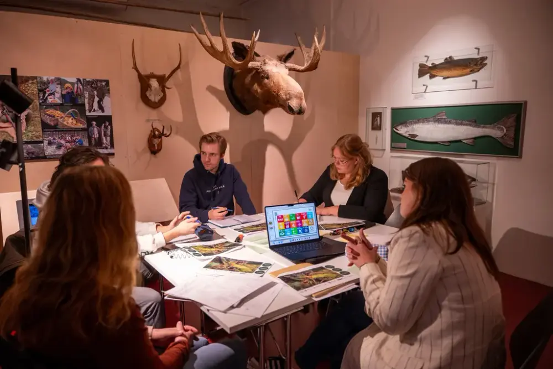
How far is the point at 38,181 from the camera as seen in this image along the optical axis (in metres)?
2.78

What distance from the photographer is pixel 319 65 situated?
163 inches

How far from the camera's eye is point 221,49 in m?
3.46

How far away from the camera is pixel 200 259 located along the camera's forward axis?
1.87m

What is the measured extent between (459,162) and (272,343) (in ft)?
8.12

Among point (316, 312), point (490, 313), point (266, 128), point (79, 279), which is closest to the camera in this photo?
point (79, 279)

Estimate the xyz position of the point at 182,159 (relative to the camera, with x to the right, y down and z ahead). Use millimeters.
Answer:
(-832, -220, 3396)

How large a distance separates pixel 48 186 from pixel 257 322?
4.01 ft

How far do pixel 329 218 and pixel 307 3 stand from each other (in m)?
3.51

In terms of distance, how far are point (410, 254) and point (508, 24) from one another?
117 inches

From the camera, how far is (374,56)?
170 inches

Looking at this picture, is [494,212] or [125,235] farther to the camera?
[494,212]

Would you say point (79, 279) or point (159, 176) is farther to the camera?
point (159, 176)

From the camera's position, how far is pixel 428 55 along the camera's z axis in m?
3.78

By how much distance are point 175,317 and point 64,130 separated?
1.57m

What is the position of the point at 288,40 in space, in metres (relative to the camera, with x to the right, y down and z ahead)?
(0.17, -2.02, 5.40)

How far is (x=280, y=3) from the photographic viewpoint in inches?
212

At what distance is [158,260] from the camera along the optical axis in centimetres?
187

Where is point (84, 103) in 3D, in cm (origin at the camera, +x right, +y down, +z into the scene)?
(-143, -60, 287)

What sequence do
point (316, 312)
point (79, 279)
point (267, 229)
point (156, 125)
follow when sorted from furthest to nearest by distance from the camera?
point (156, 125), point (316, 312), point (267, 229), point (79, 279)

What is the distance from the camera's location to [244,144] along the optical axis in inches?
147

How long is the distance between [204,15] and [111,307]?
5306mm

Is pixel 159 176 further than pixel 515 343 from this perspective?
Yes
